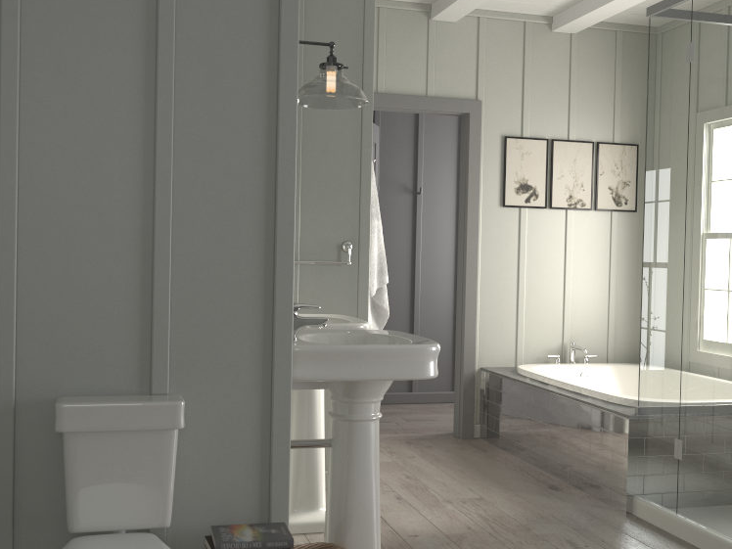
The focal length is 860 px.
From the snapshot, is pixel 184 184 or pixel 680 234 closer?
pixel 184 184

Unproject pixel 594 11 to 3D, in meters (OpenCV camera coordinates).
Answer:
(1.38, -1.59, 5.27)

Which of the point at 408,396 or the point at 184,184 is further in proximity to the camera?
the point at 408,396

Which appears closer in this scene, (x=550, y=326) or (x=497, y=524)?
(x=497, y=524)

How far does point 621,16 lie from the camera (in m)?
5.70

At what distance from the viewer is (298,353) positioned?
2645mm

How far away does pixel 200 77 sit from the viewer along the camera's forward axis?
2.38 metres

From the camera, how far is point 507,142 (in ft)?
18.6

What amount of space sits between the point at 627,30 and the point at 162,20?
4.36 meters

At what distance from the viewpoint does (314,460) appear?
3.69m

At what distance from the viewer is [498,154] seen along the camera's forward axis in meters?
5.67

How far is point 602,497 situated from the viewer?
4269 mm

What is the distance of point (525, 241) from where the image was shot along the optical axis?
5729 mm

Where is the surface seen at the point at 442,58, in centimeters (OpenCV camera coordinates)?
(49, -138, 554)

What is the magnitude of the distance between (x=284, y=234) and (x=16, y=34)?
2.89 ft

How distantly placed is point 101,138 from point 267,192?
0.47m

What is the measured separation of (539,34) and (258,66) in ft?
12.3

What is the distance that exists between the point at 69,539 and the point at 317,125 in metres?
2.51

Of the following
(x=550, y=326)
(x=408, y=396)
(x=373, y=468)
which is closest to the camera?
(x=373, y=468)

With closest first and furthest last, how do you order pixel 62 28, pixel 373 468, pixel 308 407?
pixel 62 28 < pixel 373 468 < pixel 308 407

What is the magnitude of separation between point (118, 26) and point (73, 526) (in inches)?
52.2

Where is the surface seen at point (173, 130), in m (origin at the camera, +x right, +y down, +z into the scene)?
(-0.53, -0.40, 2.37)

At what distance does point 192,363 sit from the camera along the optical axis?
240cm
